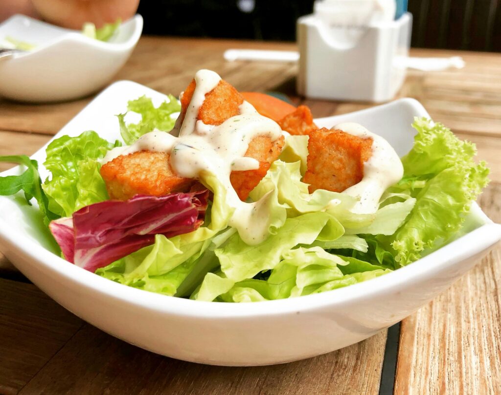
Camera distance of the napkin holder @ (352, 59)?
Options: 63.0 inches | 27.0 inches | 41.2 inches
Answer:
27.0 inches
